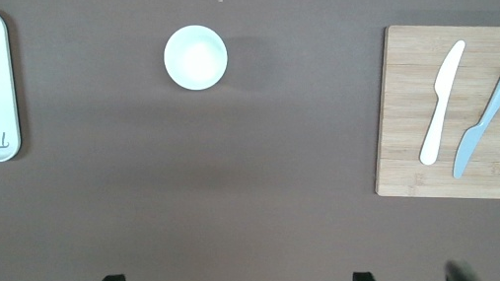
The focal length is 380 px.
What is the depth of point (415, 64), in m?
0.52
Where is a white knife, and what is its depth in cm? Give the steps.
Pixel: (447, 71)
Endpoints: (424, 164), (455, 43)
Size in pixels = √((455 − 424)² + (164 − 43)²) = 125 px
Physical size ≈ 16.9 cm
Depth = focal length × physical size ÷ size in pixels = 380 × 16.9 ÷ 125 = 51.4 cm
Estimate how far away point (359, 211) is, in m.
0.57
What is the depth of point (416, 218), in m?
0.56
